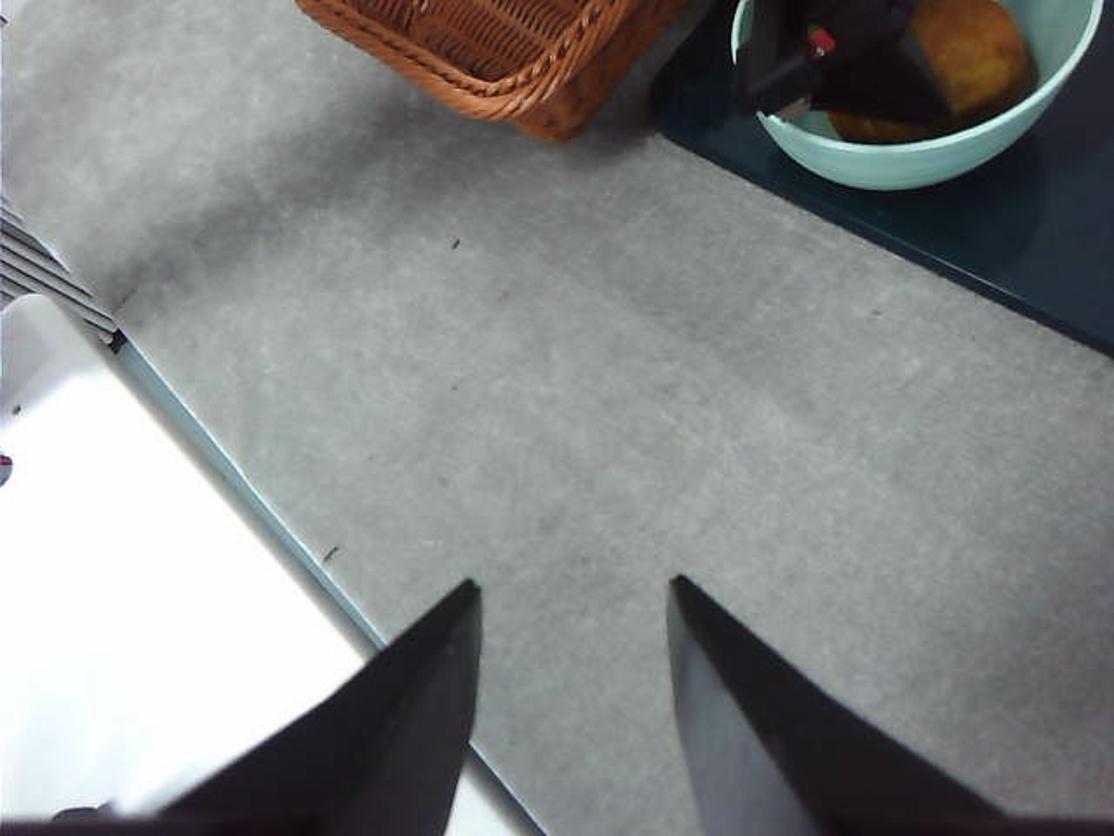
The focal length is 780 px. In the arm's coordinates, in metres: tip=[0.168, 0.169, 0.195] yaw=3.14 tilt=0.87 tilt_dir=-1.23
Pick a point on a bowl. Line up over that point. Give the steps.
Bowl: pixel (1057, 26)
Where the gripper would land: (756, 702)
Gap right in the picture ≈ 0.132 m
Gap up in the picture ≈ 0.213 m
Picture right, in the arm's axes = (cos(yaw), sin(yaw)) = (cos(3.14), sin(3.14)) = (-1.000, 0.002)
Picture up, in the arm's axes = (-sin(yaw), cos(yaw)) = (-0.002, -1.000)
Move = gap right * picture right + gap up * picture up = 0.132 * (-1.000, 0.002) + 0.213 * (-0.002, -1.000) = (-0.132, -0.213) m
New position = tip + move = (0.168, 0.169) + (-0.132, -0.213) = (0.036, -0.044) m
Length of the move = sqrt((-0.132)^2 + (-0.213)^2) = 0.251 m
Lined up already (within 0.02 m)? 0.251 >= 0.02, so no
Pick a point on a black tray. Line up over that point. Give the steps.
Black tray: pixel (1019, 230)
Where the gripper would land: (756, 702)
Gap right in the picture ≈ 0.113 m
Gap up in the picture ≈ 0.160 m
Picture right, in the arm's axes = (cos(yaw), sin(yaw)) = (cos(3.14), sin(3.14)) = (-1.000, 0.002)
Picture up, in the arm's axes = (-sin(yaw), cos(yaw)) = (-0.002, -1.000)
Move = gap right * picture right + gap up * picture up = 0.113 * (-1.000, 0.002) + 0.160 * (-0.002, -1.000) = (-0.113, -0.160) m
New position = tip + move = (0.168, 0.169) + (-0.113, -0.160) = (0.055, 0.009) m
Length of the move = sqrt((-0.113)^2 + (-0.160)^2) = 0.196 m
Lined up already (within 0.02 m)? 0.196 >= 0.02, so no
